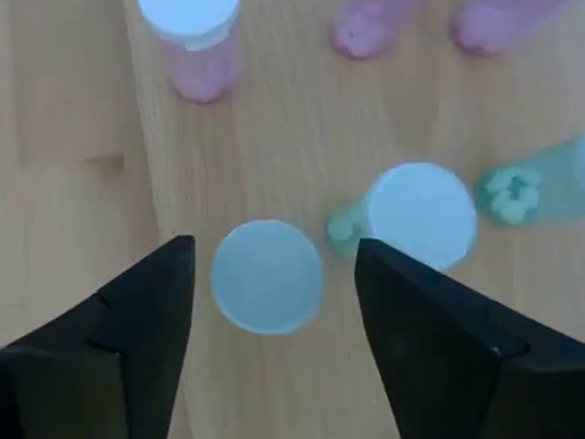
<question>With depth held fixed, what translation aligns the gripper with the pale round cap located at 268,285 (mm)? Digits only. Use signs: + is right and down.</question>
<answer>[-2, 7]</answer>
